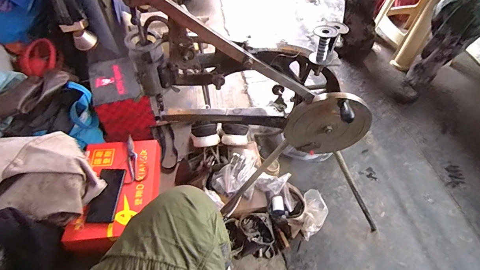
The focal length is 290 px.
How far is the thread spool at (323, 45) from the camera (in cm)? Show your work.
Opposite edges: (327, 24), (319, 65)
True size across the view ≈ 6.7 cm
Size in pixels = √((327 - 319)² + (65 - 24)²) = 42 px
Depth = focal length · true size / size in pixels = 290 · 6.7 / 42 = 46.3 cm
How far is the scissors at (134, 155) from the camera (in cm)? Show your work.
Opposite edges: (130, 134), (134, 181)
True size across the view ≈ 14.0 cm
Size in pixels = √((134 - 130)² + (181 - 134)²) = 47 px
Depth = focal length · true size / size in pixels = 290 · 14.0 / 47 = 86.4 cm
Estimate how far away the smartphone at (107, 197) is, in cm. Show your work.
Opposite edges: (112, 169), (97, 223)
True size across the view ≈ 15.3 cm
Size in pixels = √((112 - 97)² + (223 - 169)²) = 56 px
Depth = focal length · true size / size in pixels = 290 · 15.3 / 56 = 79.2 cm
